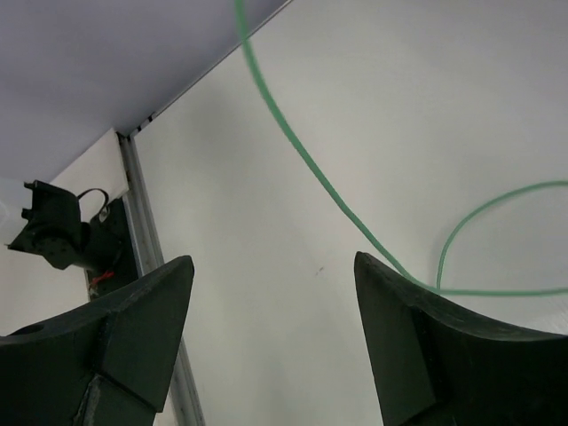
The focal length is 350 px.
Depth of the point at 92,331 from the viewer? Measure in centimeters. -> It's roughly 7 cm from the lens.
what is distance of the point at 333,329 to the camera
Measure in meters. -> Approximately 0.34 m.
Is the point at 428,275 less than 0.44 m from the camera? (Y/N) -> Y
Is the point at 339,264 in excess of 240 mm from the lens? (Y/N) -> Y
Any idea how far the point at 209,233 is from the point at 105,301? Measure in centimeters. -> About 38 cm, straight-line.
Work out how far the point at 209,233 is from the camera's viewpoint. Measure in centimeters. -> 47 cm or so.
